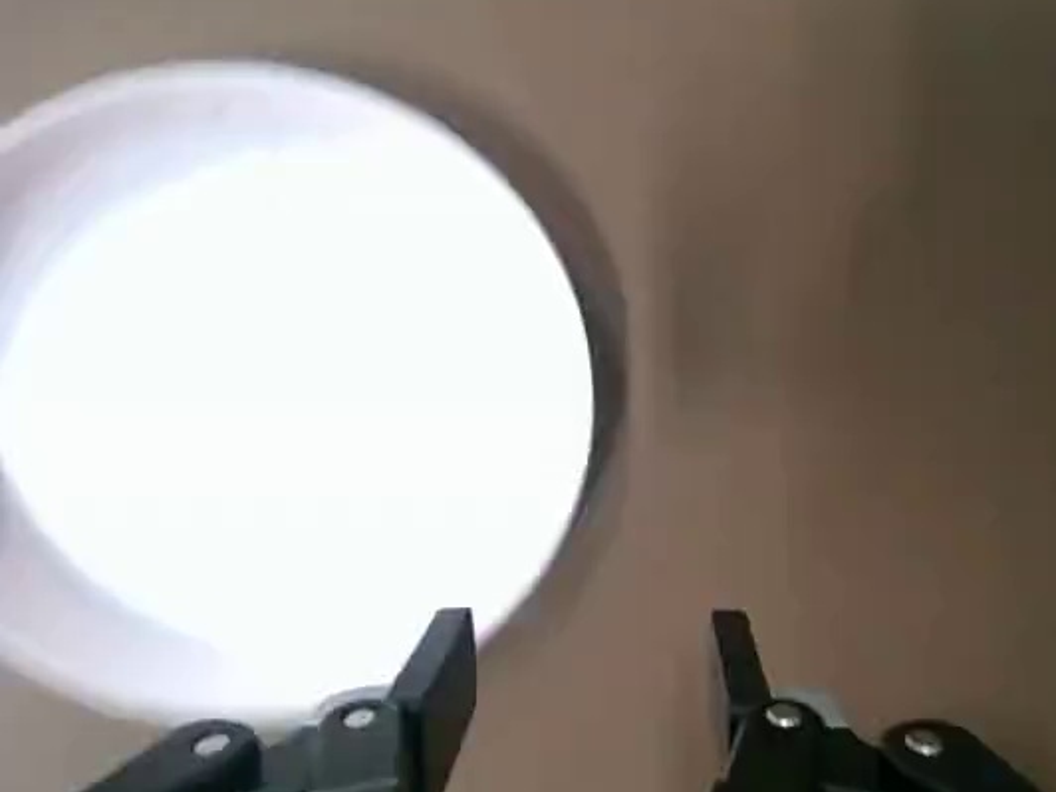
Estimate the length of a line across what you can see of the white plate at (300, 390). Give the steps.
Physical size ≈ 19.7 cm
Edges: (296, 70), (296, 719)
Size in the image = 719 - 70 = 649 px
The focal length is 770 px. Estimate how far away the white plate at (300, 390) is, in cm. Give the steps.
Depth = focal length * physical size / size in the image = 770 * 19.7 / 649 = 23.4 cm
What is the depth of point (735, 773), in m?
0.091
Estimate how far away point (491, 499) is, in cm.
25.1
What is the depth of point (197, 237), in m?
0.220
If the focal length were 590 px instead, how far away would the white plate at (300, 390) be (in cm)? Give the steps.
Depth = focal length * physical size / size in the image = 590 * 19.7 / 649 = 17.9 cm
